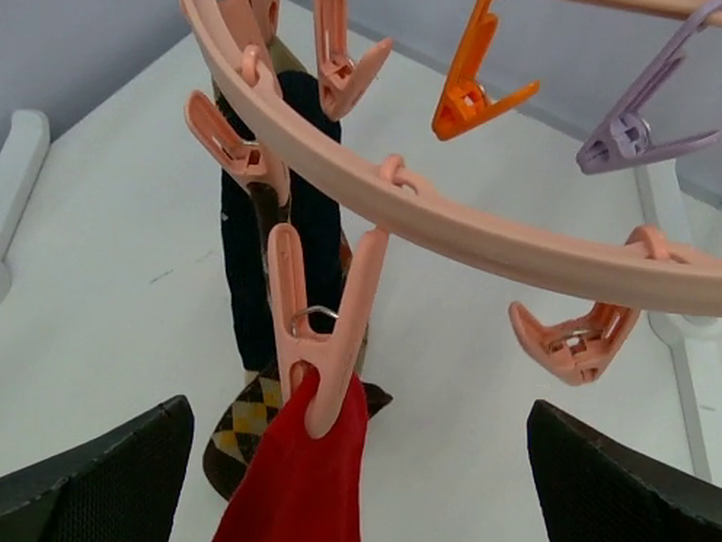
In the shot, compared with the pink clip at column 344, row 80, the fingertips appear lower.
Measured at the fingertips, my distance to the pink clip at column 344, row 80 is 146 mm.
